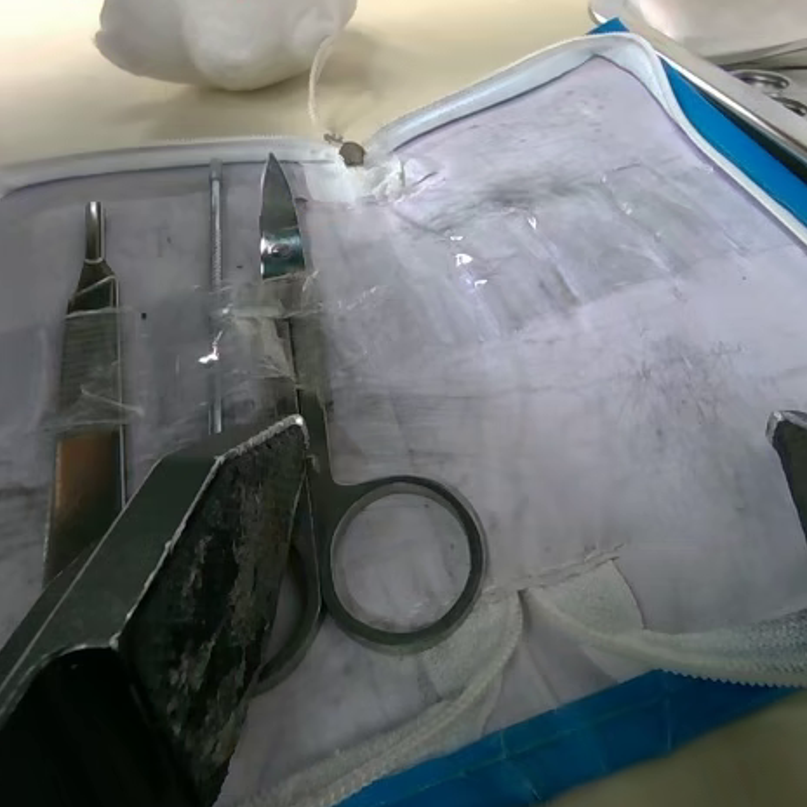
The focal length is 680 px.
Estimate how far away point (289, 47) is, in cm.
21.1
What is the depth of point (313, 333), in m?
0.129
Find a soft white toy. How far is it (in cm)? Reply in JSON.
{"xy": [230, 21], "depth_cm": 20.9}
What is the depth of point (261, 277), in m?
0.140
